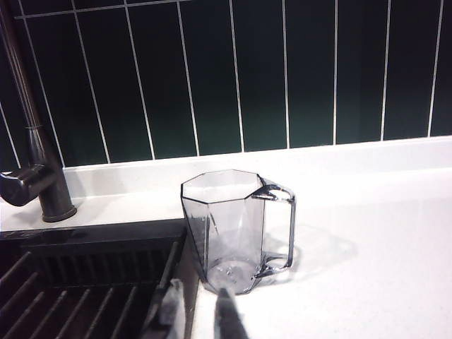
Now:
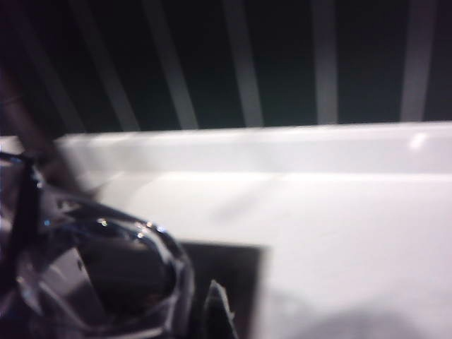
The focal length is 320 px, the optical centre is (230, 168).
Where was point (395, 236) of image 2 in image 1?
[282, 204]
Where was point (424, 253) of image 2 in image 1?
[297, 208]
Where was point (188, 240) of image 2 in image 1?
[156, 220]
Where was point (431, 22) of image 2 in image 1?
[287, 94]
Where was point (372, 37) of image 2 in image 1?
[260, 101]
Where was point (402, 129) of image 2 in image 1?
[282, 152]
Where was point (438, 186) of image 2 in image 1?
[306, 184]
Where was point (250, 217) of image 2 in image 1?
hidden
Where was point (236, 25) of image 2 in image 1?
[186, 92]
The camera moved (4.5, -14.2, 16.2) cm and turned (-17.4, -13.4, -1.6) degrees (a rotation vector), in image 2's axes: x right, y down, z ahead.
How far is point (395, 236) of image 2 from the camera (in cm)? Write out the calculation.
Same point in image 1: (282, 204)
Lens distortion: small
Corrected for the turn = (282, 204) rotated by (17.4, 13.4, 1.6) degrees = (365, 107)
Disparity in y = 107 − 236 = -129 px
Pixels from centre = 107 − 168 = -61 px
Depth = (focal length × move down − pixels from centre × move ahead) / disparity = (320 × (-14.2) − (-61) × 16.2) / (-129) = (-4544 − (-988.2)) / (-129) = -3555.8 / (-129) = 27.6 cm
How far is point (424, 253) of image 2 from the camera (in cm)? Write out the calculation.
Same point in image 1: (297, 208)
Lens distortion: small
Corrected for the turn = (297, 208) rotated by (17.4, 13.4, 1.6) degrees = (382, 112)
Disparity in y = 112 − 253 = -141 px
Pixels from centre = 112 − 168 = -56 px
Depth = (focal length × move down − pixels from centre × move ahead) / disparity = (320 × (-14.2) − (-56) × 16.2) / (-141) = (-4544 − (-907.2)) / (-141) = -3636.8 / (-141) = 25.8 cm
